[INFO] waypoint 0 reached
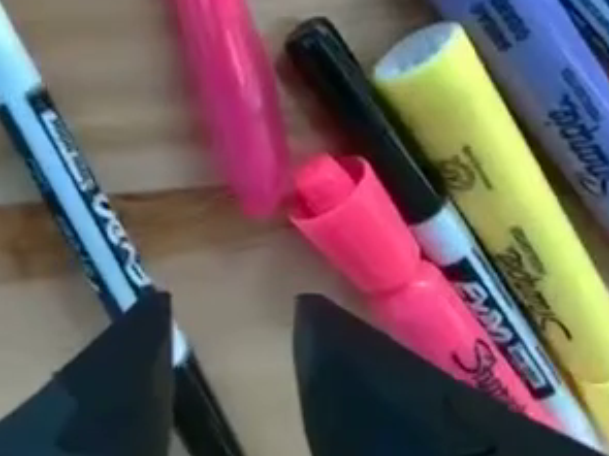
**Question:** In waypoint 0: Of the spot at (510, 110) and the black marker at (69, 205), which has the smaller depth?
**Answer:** The black marker at (69, 205).

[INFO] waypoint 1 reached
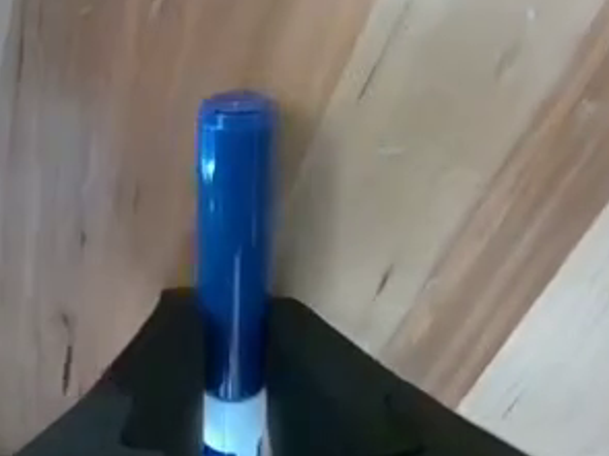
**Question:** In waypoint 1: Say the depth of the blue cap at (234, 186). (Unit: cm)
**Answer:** 8.2 cm.

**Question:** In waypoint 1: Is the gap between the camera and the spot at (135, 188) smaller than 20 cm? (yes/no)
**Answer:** Yes.

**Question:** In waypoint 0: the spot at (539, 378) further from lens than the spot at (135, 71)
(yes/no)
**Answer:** Yes.

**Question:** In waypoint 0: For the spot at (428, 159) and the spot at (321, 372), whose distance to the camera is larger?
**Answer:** The spot at (428, 159).

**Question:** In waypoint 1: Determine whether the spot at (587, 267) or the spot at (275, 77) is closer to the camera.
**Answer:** The spot at (275, 77).

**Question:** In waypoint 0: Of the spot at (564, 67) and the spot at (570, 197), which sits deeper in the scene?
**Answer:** The spot at (570, 197).

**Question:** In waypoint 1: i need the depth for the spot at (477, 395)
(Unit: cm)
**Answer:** 11.3 cm.

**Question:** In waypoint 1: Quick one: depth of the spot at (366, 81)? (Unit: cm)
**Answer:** 8.4 cm.

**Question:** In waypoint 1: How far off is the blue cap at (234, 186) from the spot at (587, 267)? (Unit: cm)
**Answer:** 5.3 cm.

